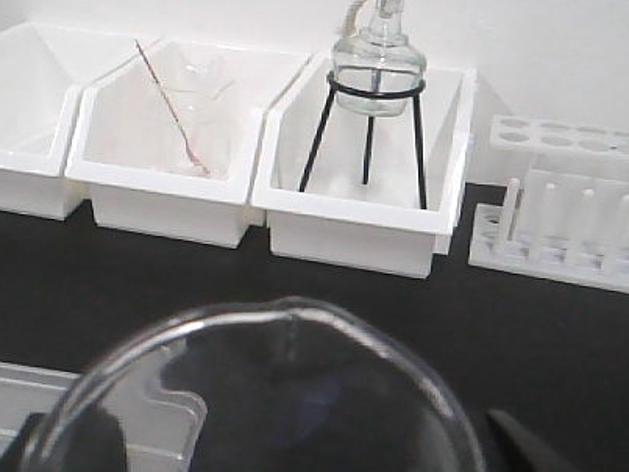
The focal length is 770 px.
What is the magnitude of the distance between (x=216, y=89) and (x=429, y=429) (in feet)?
2.25

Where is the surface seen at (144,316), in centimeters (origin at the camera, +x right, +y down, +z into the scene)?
(-12.3, 5.8, 54.9)

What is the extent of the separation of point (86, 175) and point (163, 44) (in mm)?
210

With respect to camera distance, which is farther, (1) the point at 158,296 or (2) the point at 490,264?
(2) the point at 490,264

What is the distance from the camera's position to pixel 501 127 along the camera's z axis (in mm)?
662

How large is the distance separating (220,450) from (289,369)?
0.02 meters

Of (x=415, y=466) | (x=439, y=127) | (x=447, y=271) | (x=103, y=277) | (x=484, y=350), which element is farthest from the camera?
(x=439, y=127)

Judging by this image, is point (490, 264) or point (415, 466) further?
point (490, 264)

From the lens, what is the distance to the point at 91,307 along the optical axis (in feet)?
1.82

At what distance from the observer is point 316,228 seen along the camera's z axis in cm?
61.7

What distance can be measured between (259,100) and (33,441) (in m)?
0.71

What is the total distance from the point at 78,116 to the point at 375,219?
0.26m

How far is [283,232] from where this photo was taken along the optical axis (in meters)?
0.63

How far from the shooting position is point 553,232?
2.135ft

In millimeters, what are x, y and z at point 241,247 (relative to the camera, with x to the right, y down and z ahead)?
(-62, 10, 649)

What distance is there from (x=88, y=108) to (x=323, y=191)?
0.23 metres

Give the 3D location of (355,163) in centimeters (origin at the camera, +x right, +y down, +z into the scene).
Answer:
(3.9, -7.1, 76.9)

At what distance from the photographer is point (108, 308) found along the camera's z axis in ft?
1.82

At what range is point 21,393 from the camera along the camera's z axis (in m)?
0.46

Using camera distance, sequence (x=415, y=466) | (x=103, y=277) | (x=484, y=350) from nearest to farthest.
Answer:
(x=415, y=466) → (x=484, y=350) → (x=103, y=277)

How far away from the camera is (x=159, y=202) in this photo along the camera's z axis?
633 mm

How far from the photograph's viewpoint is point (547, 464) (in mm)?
97
